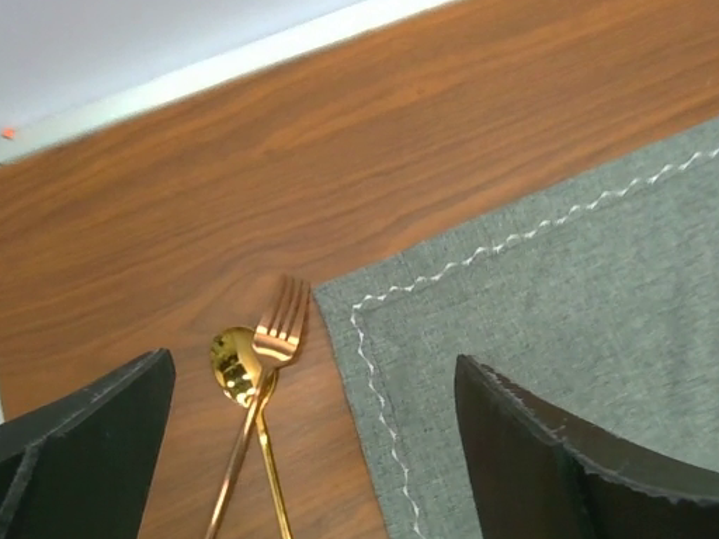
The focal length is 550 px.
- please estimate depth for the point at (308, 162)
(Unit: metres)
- 0.380 metres
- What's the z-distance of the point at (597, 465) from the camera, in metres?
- 0.077 metres
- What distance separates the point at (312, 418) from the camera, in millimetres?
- 345 millimetres
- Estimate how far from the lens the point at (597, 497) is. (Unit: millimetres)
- 68 millimetres
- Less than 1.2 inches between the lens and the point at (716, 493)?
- no
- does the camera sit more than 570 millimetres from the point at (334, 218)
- no
